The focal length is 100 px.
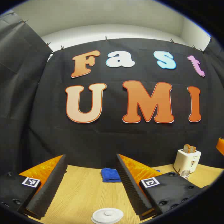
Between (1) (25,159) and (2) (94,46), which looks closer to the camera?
(1) (25,159)

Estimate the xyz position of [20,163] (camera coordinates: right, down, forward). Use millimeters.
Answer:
(-666, 460, 442)

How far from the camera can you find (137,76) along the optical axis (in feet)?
2.360

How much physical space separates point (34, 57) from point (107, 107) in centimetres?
92.8

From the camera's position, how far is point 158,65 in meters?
0.714

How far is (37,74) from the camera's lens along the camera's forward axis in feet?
2.393

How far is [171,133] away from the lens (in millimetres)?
618

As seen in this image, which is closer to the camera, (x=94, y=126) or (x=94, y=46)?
(x=94, y=126)

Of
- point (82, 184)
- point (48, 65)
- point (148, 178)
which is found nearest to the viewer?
point (148, 178)

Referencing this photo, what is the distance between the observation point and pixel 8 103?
1.401 ft

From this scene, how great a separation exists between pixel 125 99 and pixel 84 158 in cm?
57.0

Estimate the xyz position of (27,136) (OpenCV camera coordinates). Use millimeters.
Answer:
(-690, 245, 614)

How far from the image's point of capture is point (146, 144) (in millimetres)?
644

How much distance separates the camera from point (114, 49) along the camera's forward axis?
32.52 inches

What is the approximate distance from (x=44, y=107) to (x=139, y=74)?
0.829 meters

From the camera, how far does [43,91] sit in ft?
2.430

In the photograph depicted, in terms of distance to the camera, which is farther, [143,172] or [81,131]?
[81,131]

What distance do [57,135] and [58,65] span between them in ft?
2.617

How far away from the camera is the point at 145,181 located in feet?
0.232

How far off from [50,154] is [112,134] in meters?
0.563

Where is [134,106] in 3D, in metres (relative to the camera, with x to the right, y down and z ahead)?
(0.153, -0.043, 0.681)

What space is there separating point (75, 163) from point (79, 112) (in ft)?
1.478

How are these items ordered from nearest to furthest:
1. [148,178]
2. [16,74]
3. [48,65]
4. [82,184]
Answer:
[148,178]
[82,184]
[16,74]
[48,65]
